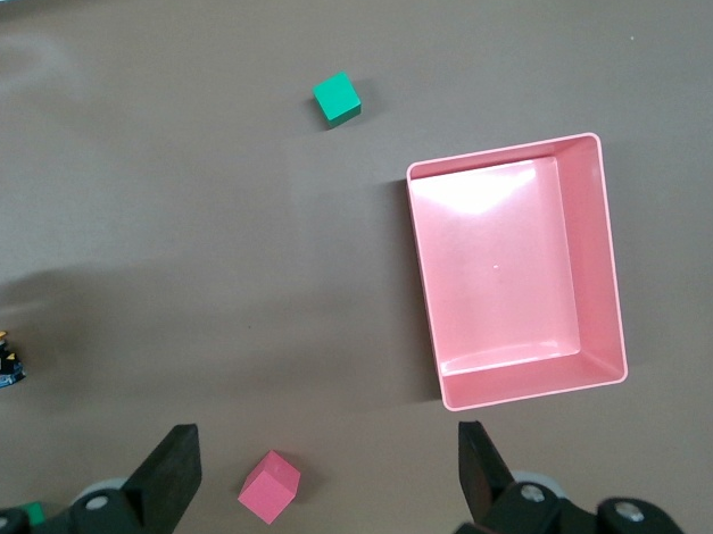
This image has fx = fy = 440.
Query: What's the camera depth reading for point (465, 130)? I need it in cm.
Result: The z-distance from the camera to point (465, 130) is 62.8 centimeters.
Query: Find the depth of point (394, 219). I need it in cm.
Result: In this image, the depth of point (394, 219) is roughly 64.2 centimeters.
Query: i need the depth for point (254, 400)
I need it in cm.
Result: Seen from the camera, point (254, 400) lies at a depth of 67.1 centimeters.
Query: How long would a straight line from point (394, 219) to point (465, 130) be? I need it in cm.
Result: Between point (394, 219) and point (465, 130), the distance is 16.4 centimeters.
